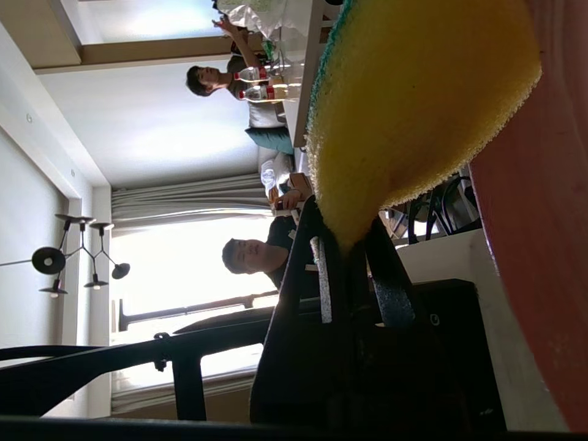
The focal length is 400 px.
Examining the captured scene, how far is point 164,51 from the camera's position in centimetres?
358.2

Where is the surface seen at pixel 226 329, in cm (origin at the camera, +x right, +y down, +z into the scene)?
(-3.0, 4.9, 17.6)

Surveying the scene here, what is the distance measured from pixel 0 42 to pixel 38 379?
153.91 inches

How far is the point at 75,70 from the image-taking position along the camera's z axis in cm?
345.0

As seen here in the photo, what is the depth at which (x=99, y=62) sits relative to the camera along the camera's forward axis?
3.432 meters

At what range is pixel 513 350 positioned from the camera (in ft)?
0.589

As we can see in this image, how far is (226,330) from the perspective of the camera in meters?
0.176

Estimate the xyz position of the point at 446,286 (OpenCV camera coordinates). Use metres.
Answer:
(0.070, 0.030, 0.180)

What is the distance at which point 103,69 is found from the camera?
11.466ft

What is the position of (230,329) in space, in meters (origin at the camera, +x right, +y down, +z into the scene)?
(-0.029, 0.049, 0.176)

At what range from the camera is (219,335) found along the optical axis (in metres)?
0.174

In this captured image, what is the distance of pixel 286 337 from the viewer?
0.081 metres

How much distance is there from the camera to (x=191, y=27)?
4056 mm
